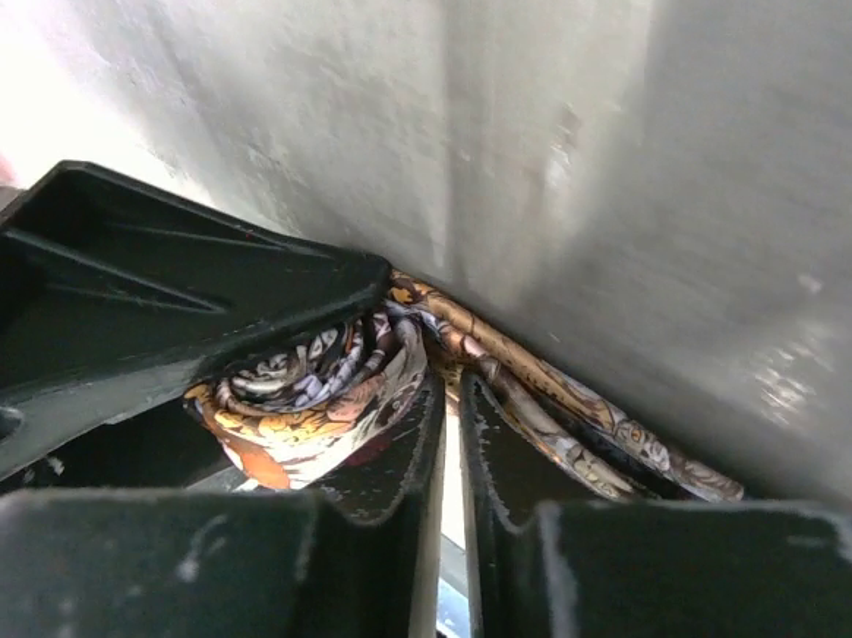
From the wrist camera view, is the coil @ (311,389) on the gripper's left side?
yep
